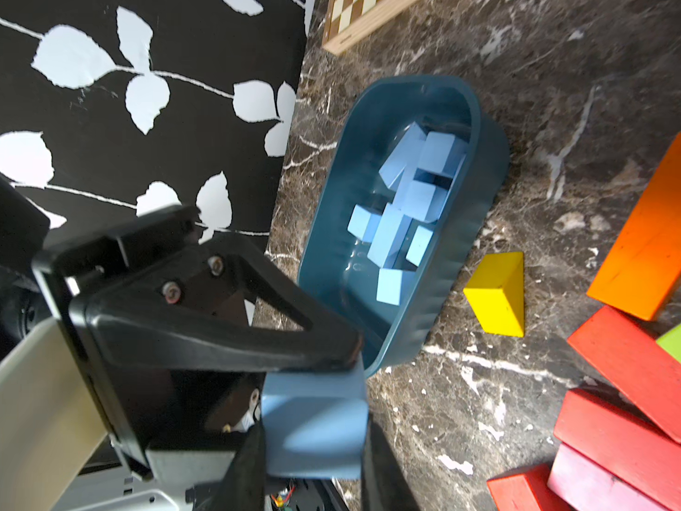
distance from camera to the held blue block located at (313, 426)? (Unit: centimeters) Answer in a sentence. The distance from the camera to the held blue block located at (313, 426) is 8.9 cm.
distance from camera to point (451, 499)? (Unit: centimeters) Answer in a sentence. The distance from the camera to point (451, 499) is 26.6 cm.
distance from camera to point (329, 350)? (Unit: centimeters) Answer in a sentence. The distance from the camera to point (329, 350) is 9.6 cm.
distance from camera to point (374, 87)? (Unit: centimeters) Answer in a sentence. The distance from the camera to point (374, 87) is 29.7 cm.
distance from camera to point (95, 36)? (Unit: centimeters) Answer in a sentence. The distance from the camera to point (95, 36) is 45.3 cm.
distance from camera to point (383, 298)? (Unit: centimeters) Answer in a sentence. The distance from the camera to point (383, 298) is 30.6 cm.
